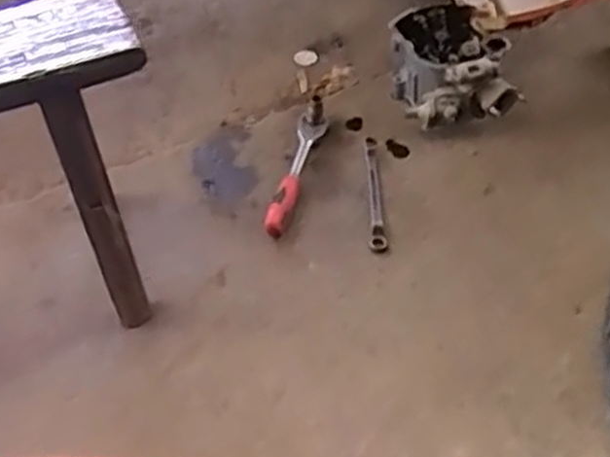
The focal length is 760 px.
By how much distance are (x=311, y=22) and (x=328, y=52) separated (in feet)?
0.272

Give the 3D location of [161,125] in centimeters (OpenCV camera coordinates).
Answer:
(-21.4, -15.2, 113.8)

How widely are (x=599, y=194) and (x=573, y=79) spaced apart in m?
0.236

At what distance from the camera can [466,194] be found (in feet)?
3.213

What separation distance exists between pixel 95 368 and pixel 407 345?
341mm

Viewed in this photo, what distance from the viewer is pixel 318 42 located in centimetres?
130.8

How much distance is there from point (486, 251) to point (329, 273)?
193mm

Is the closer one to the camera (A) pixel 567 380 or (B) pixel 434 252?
(A) pixel 567 380

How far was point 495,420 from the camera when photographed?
30.19 inches

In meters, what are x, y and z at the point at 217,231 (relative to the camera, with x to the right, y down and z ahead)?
(-0.111, 0.004, 0.967)

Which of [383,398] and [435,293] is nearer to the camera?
[383,398]

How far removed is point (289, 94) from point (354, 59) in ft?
0.459

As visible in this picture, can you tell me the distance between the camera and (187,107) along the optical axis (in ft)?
3.841

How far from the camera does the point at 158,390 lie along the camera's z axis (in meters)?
0.800

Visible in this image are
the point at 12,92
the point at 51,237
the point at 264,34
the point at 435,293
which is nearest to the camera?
the point at 12,92

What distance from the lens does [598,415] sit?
74.9 cm

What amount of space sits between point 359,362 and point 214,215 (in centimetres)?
29.5

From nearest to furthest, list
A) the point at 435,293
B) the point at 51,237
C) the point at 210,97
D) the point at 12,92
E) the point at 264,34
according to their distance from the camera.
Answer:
the point at 12,92
the point at 435,293
the point at 51,237
the point at 210,97
the point at 264,34

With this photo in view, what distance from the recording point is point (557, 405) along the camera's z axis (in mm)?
768

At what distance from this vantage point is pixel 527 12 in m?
1.289

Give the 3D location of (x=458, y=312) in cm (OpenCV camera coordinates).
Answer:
(17.3, 9.5, 85.8)

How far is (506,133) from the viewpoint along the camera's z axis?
1.039 meters

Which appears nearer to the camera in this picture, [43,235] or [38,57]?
[38,57]
